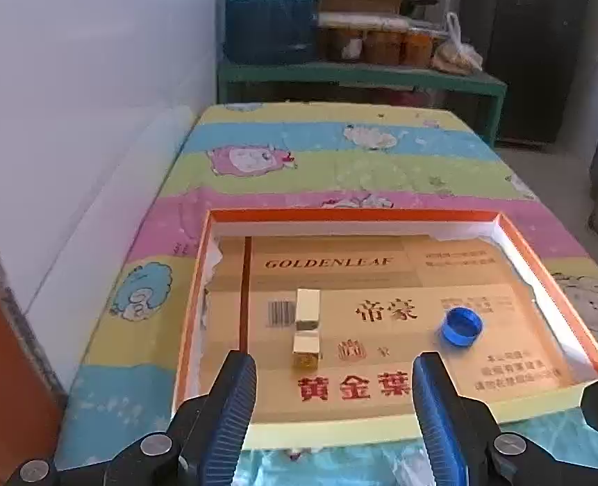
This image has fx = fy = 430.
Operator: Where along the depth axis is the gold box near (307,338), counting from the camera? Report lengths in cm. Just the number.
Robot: 28.9
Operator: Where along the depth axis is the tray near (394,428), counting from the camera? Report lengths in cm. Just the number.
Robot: 23.0
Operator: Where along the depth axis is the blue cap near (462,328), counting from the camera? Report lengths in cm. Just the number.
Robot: 31.3
